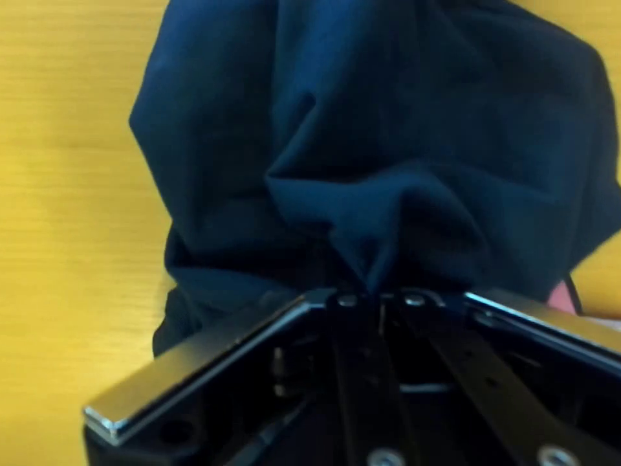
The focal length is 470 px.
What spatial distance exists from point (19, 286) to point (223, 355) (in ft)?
0.747

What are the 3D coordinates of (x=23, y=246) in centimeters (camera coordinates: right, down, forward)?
(-16.5, 0.8, 26.2)

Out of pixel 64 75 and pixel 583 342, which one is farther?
pixel 64 75

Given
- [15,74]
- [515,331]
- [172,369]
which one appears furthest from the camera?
[15,74]

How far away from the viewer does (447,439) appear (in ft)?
0.278

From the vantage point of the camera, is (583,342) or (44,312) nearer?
(583,342)

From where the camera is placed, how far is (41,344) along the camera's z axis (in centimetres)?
28.2

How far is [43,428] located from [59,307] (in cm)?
9.3

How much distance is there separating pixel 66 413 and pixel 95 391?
0.028 m

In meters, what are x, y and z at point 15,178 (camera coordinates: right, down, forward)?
(-0.162, -0.030, 0.249)

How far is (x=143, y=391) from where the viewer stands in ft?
0.287

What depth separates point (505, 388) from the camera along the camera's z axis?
0.291 ft

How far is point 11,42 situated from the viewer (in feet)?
0.749

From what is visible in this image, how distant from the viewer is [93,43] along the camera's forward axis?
0.752 feet

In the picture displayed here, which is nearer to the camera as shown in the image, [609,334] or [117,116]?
[609,334]

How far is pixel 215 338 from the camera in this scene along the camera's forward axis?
0.355 feet

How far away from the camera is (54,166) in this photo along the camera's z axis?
0.248 meters

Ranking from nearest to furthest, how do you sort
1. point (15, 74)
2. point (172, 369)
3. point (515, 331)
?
point (172, 369) → point (515, 331) → point (15, 74)

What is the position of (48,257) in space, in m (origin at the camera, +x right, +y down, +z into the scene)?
(-0.151, 0.014, 0.264)

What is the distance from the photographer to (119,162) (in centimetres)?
24.7

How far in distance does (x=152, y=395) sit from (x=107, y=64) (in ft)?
0.654

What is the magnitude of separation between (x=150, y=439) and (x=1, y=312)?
251 millimetres

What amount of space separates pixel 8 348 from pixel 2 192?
10.0 centimetres
